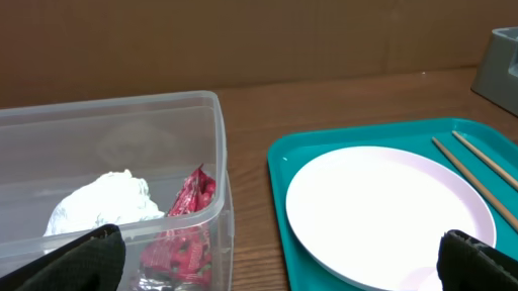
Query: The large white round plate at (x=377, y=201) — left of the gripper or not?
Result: no
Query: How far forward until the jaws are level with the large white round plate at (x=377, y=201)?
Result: It's 19.8 centimetres.
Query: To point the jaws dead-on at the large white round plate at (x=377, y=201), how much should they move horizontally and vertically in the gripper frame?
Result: The gripper should go 9.7 centimetres to the right and 14.4 centimetres down.
